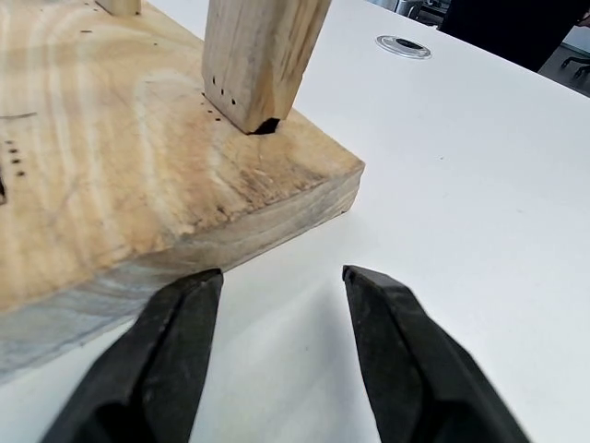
Seen from the camera, the spot at pixel <422, 265> lies at a depth of thirteen centimetres.
The camera sees the spot at pixel <256, 113> at a depth of twelve centimetres.
The distance from the camera to the spot at pixel <20, 75> is twelve centimetres.
The distance from the camera to the spot at pixel <206, 290> is eight centimetres.
From the lens, the spot at pixel <179, 210> is about nine centimetres away.
From where the picture was taken, the spot at pixel <265, 270> is about twelve centimetres away.
From the viewpoint of this photo, the spot at pixel <225, 178> is ten centimetres away.
The straight-line distance between the spot at pixel <225, 178> and the spot at pixel <20, 75> is eleven centimetres.
